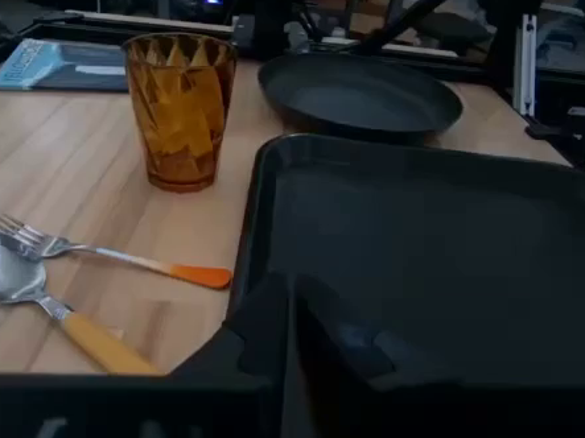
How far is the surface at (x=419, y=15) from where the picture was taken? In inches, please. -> The surface at (x=419, y=15) sits about 26.0 in away.
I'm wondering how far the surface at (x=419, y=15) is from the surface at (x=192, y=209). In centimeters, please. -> Around 51.0 cm, point to point.
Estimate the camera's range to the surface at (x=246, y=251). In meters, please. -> That's 0.292 m.
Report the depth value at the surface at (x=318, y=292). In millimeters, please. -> That's 92 mm.
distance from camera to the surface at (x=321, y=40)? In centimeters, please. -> About 77.7 cm.
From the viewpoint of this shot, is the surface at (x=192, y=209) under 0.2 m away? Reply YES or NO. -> NO
